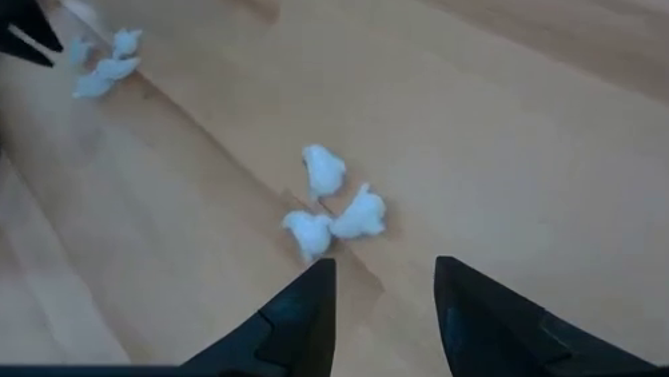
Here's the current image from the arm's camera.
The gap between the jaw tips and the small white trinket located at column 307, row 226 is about 9.0 centimeters.
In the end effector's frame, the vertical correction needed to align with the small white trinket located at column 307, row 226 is 2.4 centimeters down.
